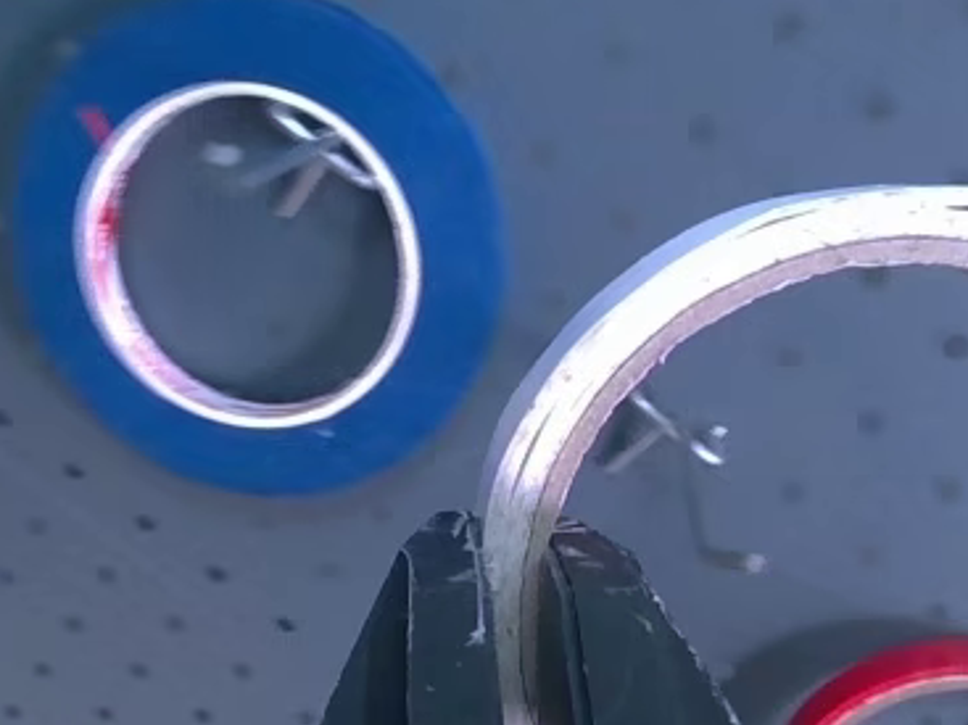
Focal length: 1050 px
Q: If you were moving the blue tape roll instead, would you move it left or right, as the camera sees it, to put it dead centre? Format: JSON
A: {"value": "right"}
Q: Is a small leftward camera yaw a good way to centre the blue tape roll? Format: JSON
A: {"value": "yes"}
